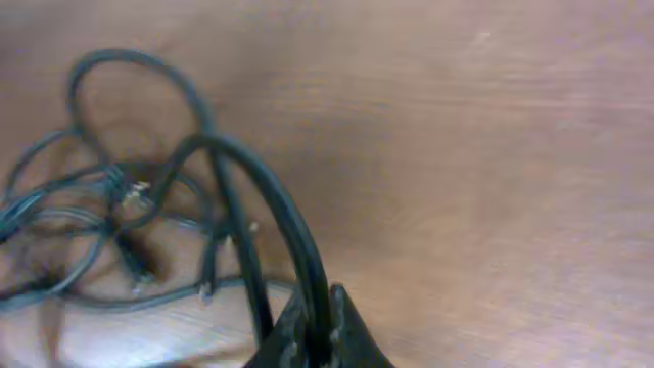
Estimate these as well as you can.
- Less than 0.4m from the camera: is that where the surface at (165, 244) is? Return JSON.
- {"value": true}
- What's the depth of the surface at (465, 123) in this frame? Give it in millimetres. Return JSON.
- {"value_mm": 190}
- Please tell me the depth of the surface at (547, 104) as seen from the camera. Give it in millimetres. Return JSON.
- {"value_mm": 181}
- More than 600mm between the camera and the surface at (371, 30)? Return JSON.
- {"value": false}
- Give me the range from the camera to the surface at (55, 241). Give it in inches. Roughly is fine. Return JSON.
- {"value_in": 10}
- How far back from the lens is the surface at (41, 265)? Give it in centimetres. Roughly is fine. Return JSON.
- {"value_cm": 24}
